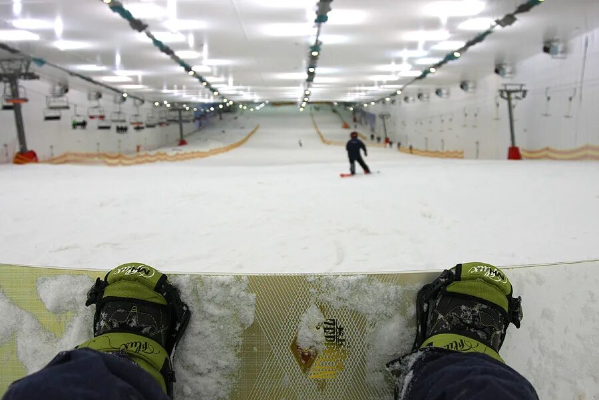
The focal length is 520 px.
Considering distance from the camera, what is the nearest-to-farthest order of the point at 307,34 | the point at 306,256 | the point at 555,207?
the point at 306,256, the point at 555,207, the point at 307,34

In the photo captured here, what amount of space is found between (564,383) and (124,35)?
48.8 feet

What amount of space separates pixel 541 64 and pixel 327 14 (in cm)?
985

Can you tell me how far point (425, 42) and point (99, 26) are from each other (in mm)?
9579

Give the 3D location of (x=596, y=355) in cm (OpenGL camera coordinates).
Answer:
(127, -66, -222)

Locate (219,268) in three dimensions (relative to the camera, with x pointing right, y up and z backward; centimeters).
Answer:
(-59, -51, -383)

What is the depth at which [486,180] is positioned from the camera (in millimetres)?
8953

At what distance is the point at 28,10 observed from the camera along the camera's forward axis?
1208 cm

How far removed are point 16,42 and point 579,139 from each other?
17.2 m

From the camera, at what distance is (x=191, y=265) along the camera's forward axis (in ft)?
12.9

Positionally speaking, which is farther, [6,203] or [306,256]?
[6,203]

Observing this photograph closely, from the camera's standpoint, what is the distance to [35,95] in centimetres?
2394

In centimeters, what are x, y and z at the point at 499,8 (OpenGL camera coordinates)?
(474, 454, -1232)

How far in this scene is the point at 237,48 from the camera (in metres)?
17.0

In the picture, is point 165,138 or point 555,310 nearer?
point 555,310

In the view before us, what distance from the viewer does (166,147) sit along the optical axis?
4356 centimetres

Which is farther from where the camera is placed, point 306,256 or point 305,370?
point 306,256

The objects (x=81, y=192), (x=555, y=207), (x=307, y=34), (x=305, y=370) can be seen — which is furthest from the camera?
(x=307, y=34)

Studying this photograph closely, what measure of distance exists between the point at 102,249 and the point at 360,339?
299 centimetres

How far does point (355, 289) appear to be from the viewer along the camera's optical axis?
2.24 m

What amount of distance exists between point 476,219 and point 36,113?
24008mm

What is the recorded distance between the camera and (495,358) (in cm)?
196

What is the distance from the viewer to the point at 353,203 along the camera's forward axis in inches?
266
